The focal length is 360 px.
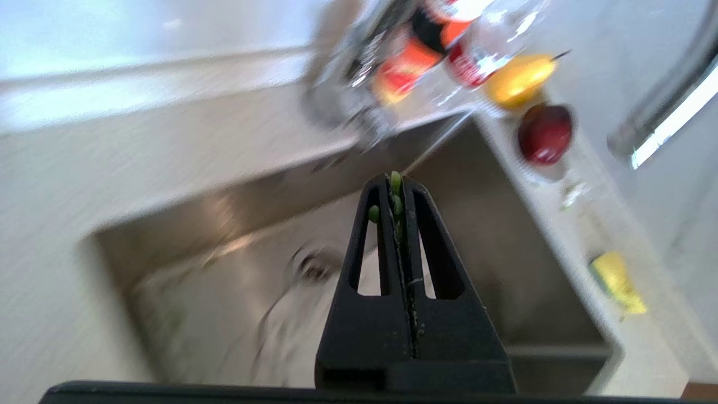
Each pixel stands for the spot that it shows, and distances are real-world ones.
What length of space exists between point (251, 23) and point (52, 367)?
0.952 ft

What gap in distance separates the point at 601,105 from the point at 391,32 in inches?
14.67

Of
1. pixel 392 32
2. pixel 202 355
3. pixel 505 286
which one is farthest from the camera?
pixel 505 286

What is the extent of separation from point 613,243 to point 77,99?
0.664 metres

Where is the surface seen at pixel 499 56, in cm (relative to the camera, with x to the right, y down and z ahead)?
(15.5, -16.1, 40.0)

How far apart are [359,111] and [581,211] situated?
1.296 feet

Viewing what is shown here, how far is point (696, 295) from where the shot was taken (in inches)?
20.49

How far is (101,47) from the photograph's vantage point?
0.248m

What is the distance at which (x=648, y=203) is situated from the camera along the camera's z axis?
514 mm

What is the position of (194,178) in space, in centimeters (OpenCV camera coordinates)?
(-15.4, -2.3, 34.1)

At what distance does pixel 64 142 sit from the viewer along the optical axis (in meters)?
0.297

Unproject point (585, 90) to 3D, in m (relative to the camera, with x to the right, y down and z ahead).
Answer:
(0.324, -0.161, 0.518)

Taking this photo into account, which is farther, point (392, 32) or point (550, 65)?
point (550, 65)

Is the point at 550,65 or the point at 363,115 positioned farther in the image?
the point at 550,65

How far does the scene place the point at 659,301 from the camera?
528 mm

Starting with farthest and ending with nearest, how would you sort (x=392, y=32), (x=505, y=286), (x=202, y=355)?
(x=505, y=286)
(x=202, y=355)
(x=392, y=32)

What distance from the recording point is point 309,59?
37.4cm

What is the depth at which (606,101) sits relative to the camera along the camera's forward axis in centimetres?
50.5

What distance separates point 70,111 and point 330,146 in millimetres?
228

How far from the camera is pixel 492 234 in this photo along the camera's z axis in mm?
564

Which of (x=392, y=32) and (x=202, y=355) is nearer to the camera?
(x=392, y=32)

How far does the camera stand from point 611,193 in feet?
1.774

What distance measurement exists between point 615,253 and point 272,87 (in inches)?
20.91
